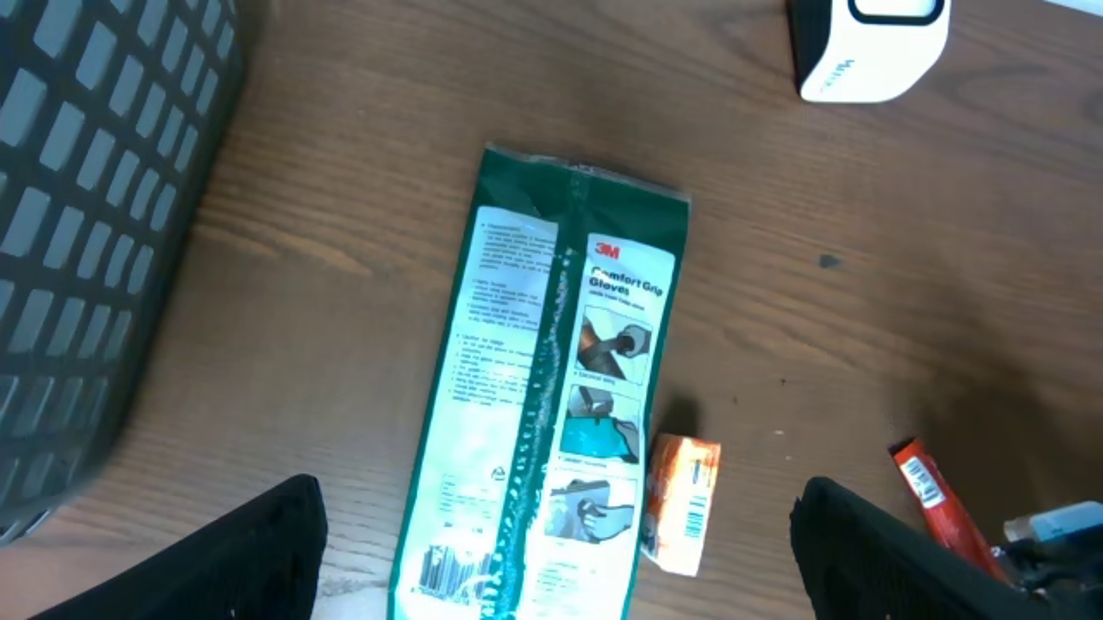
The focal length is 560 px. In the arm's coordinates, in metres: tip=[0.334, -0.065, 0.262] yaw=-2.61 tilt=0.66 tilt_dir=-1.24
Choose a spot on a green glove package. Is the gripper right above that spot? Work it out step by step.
Green glove package: at (529, 472)
Where the gripper would land: (491, 444)
Offset right in the image ≈ 0.021 m
Offset up in the image ≈ -0.015 m
Image right, in the arm's axes = (cos(yaw), sin(yaw)) = (cos(-2.61), sin(-2.61)) = (-0.862, -0.507)
Image up, in the arm's axes = (-sin(yaw), cos(yaw)) = (0.507, -0.862)
Move = offset right · image right + offset up · image up = 0.021 · (-0.862, -0.507) + (-0.015) · (0.507, -0.862) = (-0.026, 0.002) m
Goal = tip + move = (0.334, -0.065) + (-0.026, 0.002) = (0.308, -0.063) m
Distance to move = √((-0.026)² + 0.002²) = 0.026 m
Lined up (within 0.02 m)? 0.026 ≥ 0.02, so no
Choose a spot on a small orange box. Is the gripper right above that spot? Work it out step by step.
Small orange box: at (683, 472)
Where the gripper would land: (491, 444)
Offset right in the image ≈ 0.109 m
Offset up in the image ≈ -0.016 m
Image right, in the arm's axes = (cos(yaw), sin(yaw)) = (cos(-2.61), sin(-2.61)) = (-0.862, -0.507)
Image up, in the arm's axes = (-sin(yaw), cos(yaw)) = (0.507, -0.862)
Move = offset right · image right + offset up · image up = 0.109 · (-0.862, -0.507) + (-0.016) · (0.507, -0.862) = (-0.102, -0.041) m
Goal = tip + move = (0.334, -0.065) + (-0.102, -0.041) = (0.232, -0.106) m
Distance to move = √((-0.102)² + (-0.041)²) = 0.110 m
Lined up (within 0.02 m)? 0.110 ≥ 0.02, so no
